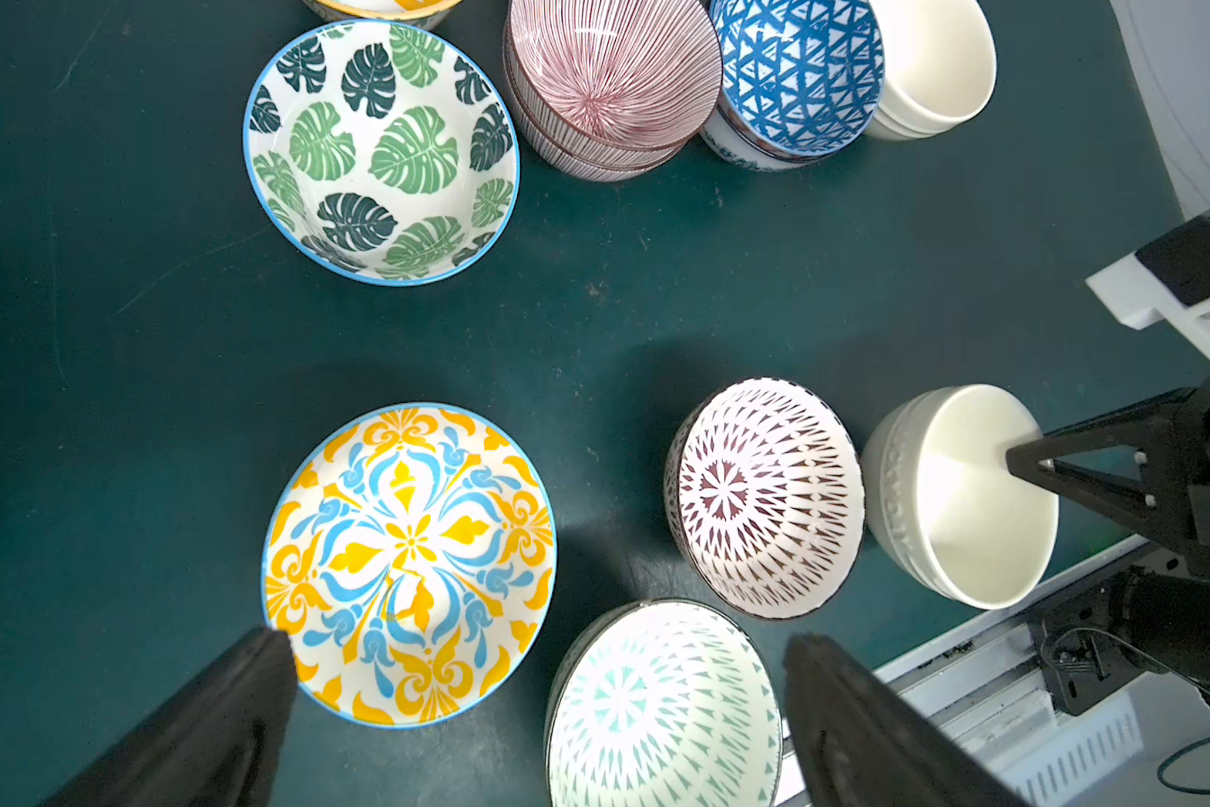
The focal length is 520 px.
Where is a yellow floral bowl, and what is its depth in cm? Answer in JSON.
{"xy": [405, 561], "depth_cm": 25.2}
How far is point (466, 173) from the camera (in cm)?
27.7
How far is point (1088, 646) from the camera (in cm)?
36.3
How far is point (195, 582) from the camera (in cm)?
23.8
